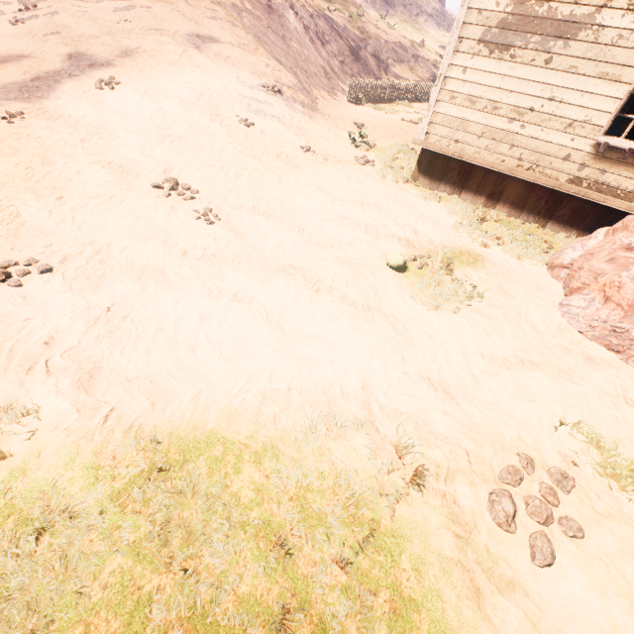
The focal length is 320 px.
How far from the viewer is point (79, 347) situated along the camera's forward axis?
3.08m

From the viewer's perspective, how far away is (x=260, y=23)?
1448 centimetres

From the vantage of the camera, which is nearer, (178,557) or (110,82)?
(178,557)

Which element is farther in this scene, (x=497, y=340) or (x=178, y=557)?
(x=497, y=340)

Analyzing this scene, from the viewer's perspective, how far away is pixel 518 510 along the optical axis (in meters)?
2.57

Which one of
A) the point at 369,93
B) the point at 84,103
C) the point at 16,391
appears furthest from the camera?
the point at 369,93

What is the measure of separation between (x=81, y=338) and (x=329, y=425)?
258cm

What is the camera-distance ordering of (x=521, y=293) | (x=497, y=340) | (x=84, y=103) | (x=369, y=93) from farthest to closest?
(x=369, y=93), (x=84, y=103), (x=521, y=293), (x=497, y=340)

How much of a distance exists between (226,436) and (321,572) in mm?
1197

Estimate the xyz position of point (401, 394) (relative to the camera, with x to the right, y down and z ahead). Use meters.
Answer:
(0.88, 0.81, 3.29)

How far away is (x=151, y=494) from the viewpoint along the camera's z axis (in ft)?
7.38

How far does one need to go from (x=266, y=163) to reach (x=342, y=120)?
737 cm

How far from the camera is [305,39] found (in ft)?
57.0

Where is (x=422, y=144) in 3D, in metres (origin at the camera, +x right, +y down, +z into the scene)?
(2.53, -4.15, 7.61)

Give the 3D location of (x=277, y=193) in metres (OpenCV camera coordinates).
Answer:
(-0.82, -2.59, 6.65)

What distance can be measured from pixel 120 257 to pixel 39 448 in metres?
2.60

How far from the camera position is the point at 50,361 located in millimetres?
2934

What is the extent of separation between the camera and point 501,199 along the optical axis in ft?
24.3

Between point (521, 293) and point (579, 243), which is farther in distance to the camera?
point (579, 243)

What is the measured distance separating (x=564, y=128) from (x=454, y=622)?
26.1ft

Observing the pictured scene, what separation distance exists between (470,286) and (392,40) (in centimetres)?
3340

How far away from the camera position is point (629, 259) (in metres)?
4.57

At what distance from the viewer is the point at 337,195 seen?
704 centimetres
